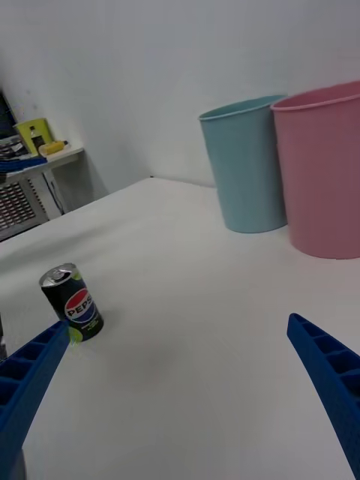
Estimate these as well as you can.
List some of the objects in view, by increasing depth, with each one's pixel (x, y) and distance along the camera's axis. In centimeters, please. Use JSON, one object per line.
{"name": "pink plastic bin", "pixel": [318, 131], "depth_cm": 36.3}
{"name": "black pepsi can", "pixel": [64, 286], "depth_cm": 37.5}
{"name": "teal plastic bin", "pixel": [240, 137], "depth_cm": 48.1}
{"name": "yellow bottle", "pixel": [47, 149], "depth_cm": 180.9}
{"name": "yellow-green container", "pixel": [41, 125], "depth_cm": 209.7}

